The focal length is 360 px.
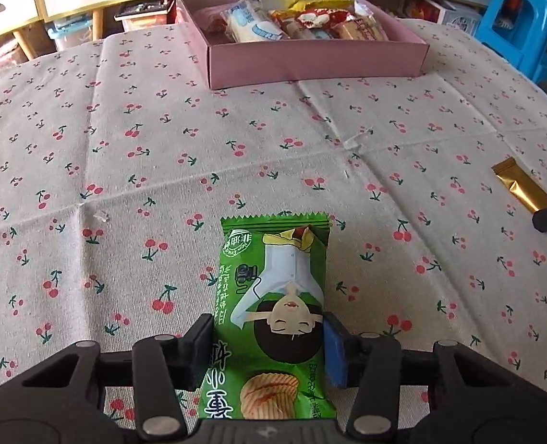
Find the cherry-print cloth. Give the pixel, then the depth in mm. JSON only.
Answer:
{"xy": [221, 142], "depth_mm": 261}

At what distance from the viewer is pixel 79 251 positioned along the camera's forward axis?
194 mm

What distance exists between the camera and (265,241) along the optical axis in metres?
0.15

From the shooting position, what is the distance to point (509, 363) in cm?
16.9

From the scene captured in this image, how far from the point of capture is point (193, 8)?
0.39 m

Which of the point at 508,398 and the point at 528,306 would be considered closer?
the point at 508,398

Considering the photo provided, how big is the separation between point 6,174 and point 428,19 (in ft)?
5.23

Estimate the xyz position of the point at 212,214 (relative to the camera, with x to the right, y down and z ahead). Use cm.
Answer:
(-3.8, -0.5, 22.0)

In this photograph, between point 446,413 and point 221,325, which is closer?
point 446,413

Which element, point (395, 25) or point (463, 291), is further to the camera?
point (395, 25)

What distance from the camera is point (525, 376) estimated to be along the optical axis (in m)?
0.16

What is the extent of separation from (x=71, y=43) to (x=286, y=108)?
3.485 ft

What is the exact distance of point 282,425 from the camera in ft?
0.20

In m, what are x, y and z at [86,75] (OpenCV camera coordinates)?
(-0.199, -0.159, 0.322)

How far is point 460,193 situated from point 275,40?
20.7 centimetres

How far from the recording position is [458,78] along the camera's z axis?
38.6cm

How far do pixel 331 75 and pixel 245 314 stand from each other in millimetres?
278

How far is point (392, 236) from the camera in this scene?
0.22 meters
